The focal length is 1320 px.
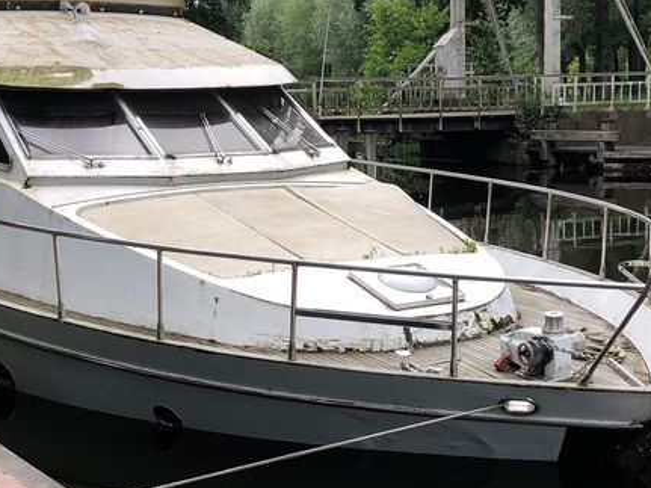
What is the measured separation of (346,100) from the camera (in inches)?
1365

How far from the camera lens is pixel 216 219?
35.9ft

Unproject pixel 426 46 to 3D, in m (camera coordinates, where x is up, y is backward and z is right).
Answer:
(9.00, -60.77, 4.64)

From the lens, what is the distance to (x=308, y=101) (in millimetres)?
34632

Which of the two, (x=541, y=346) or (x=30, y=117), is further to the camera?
(x=30, y=117)

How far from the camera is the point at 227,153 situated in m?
12.4

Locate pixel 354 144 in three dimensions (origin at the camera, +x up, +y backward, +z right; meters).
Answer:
(2.61, -35.07, 0.77)

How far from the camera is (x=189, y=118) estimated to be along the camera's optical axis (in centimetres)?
1250

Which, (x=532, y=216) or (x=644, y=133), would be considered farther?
(x=644, y=133)

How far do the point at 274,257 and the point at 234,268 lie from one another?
0.31 metres

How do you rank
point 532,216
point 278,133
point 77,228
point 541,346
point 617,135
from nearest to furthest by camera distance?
point 541,346, point 77,228, point 278,133, point 532,216, point 617,135

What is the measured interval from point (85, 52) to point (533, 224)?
571 inches

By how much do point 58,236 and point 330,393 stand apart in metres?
2.82

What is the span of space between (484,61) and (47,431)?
4192 centimetres

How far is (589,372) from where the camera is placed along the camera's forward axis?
8745 mm

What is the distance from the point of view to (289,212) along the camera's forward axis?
445 inches

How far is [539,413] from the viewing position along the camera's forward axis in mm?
8933

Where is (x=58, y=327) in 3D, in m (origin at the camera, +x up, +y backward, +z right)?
(-0.68, -10.87, -2.17)

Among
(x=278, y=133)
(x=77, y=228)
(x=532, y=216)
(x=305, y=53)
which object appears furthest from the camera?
(x=305, y=53)

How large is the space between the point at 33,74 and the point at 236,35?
37561 millimetres

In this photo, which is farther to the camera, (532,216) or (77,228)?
(532,216)

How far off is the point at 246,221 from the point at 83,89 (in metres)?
2.18

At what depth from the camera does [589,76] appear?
3828 centimetres
